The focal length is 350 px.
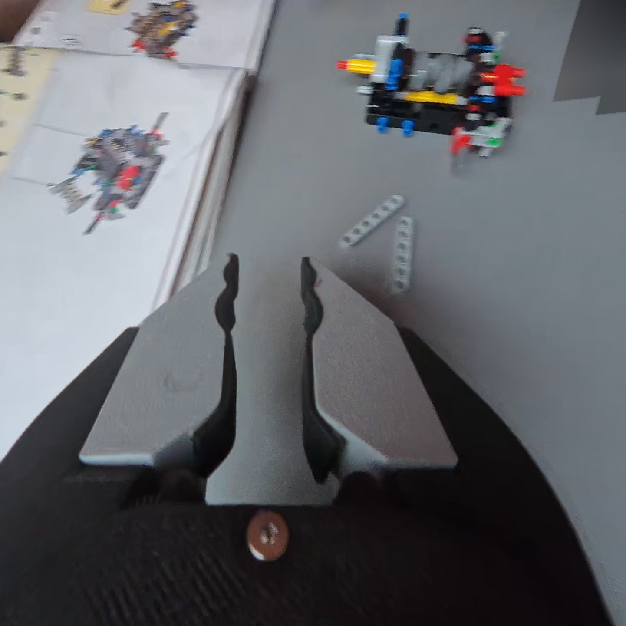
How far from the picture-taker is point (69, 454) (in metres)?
0.060

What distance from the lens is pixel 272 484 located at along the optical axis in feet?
0.510

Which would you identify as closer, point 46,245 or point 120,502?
point 120,502

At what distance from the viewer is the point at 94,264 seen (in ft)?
0.585

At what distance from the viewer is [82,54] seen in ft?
0.713

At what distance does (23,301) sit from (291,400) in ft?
0.496

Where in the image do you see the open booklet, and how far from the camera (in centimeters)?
(47,190), 19.0 centimeters

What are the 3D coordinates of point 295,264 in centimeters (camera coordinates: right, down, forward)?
(-1.1, -2.7, 19.4)

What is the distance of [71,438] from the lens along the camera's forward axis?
63mm

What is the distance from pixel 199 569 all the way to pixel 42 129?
27.1 cm

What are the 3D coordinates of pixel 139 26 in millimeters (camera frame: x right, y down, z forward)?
(-139, -227, 248)

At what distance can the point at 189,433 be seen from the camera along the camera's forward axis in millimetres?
67

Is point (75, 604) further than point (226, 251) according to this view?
No

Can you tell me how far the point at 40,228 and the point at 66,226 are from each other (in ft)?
0.052

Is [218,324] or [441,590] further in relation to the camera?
[218,324]

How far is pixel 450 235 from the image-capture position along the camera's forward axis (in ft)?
0.683

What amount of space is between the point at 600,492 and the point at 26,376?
263mm

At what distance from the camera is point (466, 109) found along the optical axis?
8.35 inches
